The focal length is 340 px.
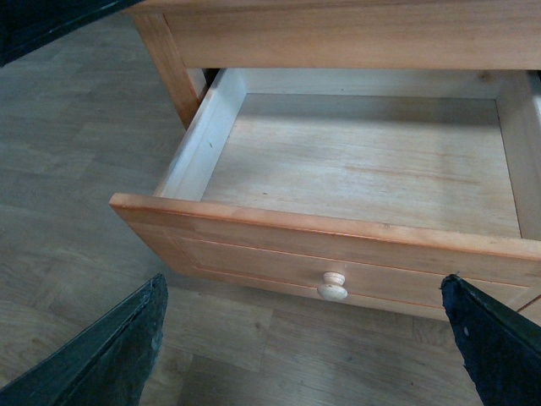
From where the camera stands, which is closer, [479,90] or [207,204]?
[207,204]

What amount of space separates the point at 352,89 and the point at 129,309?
17.16 inches

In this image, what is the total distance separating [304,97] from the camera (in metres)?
0.47

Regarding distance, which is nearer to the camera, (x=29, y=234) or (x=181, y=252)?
(x=181, y=252)

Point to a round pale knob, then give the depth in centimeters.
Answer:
(331, 287), 27.1 centimeters

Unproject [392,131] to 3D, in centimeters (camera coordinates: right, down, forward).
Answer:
(14.9, -9.3, 41.1)

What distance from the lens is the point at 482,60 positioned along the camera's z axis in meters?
0.30

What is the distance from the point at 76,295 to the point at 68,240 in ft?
0.52

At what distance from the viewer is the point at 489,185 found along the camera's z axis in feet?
1.15

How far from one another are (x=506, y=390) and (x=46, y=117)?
1.37 meters

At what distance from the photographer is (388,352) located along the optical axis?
0.56 metres

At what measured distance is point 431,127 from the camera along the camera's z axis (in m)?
0.41

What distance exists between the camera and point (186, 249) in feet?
1.05

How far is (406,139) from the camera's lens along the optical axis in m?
0.40

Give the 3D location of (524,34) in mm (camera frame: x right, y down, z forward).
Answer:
(207, -141, 272)

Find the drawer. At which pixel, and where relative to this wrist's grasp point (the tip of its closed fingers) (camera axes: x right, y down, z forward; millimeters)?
(355, 161), offset (91, -76, 294)

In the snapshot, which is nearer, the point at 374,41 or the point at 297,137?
the point at 374,41

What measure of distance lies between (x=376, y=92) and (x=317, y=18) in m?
0.18

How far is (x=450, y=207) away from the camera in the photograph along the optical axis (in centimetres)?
34.3
